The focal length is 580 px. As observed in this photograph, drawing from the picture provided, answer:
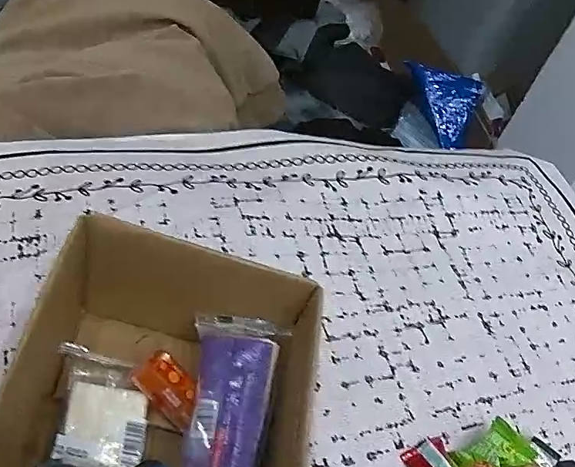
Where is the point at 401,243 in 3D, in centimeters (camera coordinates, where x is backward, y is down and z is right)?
(-53.7, 0.9, 10.8)

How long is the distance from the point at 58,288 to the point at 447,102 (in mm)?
1123

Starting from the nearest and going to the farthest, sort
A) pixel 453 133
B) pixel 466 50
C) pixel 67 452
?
1. pixel 67 452
2. pixel 453 133
3. pixel 466 50

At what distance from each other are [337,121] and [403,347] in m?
1.017

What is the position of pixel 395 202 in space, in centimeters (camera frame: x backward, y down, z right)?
(-56.8, -3.2, 10.7)

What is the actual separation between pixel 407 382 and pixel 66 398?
0.846 ft

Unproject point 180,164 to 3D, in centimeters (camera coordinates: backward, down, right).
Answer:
(-53.6, -6.7, -10.1)

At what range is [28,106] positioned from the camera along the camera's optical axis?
0.610 m

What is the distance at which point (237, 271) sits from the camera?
34.5 centimetres

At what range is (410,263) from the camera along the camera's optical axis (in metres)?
0.521

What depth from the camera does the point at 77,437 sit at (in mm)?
307

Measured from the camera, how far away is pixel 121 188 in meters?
0.491

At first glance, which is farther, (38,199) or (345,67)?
(345,67)

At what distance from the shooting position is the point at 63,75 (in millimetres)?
640

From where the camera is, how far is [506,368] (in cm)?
45.8

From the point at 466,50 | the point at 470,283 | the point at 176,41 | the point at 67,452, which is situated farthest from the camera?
the point at 466,50

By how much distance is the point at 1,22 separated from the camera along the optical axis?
2.768 feet

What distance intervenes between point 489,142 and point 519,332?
81.4 centimetres

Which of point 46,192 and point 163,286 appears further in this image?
point 46,192

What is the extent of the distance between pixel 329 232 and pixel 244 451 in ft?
0.851

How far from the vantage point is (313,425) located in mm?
392

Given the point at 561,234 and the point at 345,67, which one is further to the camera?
the point at 345,67

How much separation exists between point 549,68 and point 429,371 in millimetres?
875
